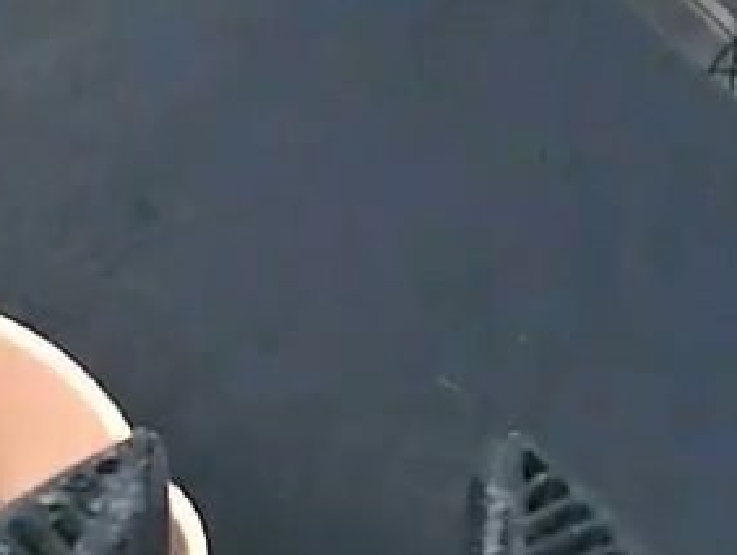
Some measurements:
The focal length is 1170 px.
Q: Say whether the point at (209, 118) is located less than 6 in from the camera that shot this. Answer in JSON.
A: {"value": false}
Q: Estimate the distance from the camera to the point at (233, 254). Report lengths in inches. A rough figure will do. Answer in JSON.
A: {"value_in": 15}
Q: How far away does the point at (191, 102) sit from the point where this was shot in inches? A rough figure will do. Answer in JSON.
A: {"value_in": 15}
